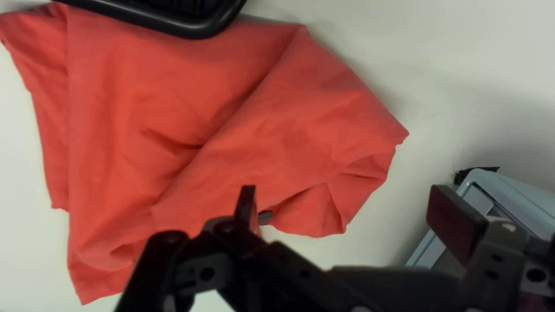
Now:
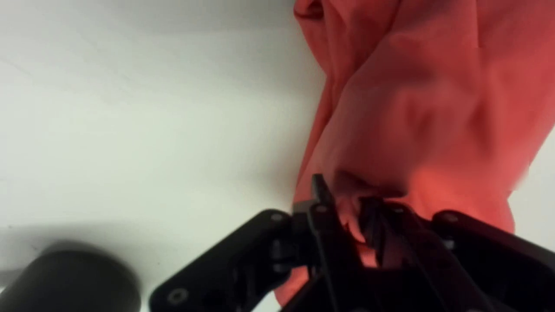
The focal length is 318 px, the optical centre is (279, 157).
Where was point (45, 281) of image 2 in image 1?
out of view
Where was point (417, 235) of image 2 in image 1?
on the gripper
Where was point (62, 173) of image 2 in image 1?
out of view
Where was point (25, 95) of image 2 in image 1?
out of view
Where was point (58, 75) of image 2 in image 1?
out of view
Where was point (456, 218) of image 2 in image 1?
on the gripper
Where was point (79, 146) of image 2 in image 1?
out of view
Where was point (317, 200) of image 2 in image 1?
on the gripper
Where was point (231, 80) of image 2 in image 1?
[7, 59]
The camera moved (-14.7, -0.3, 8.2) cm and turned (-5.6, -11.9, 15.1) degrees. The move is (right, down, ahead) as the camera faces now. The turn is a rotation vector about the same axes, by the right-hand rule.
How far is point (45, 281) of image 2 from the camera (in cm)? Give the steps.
In image 1: out of view, so can't triangulate
Estimated depth: about 26.1 cm
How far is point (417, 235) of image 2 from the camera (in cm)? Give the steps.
In image 1: it moves with the camera, so can't triangulate
Estimated depth: about 10.2 cm
